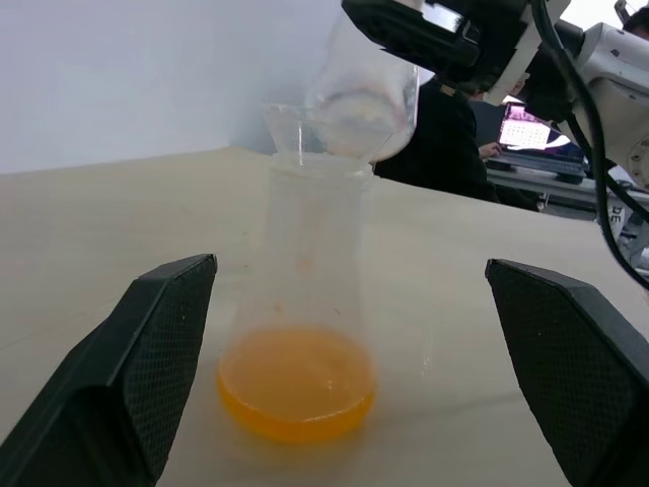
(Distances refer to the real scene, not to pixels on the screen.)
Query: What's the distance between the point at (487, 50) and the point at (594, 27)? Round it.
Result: roughly 7 centimeters
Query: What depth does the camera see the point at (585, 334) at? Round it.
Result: Depth: 7 centimeters.
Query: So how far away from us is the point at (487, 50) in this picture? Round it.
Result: 20 centimeters or so.
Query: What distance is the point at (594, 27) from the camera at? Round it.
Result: Looks like 22 centimeters.
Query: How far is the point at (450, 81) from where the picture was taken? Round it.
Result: 21 centimeters from the camera.
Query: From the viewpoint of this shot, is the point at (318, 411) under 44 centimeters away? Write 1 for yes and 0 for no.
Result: 1
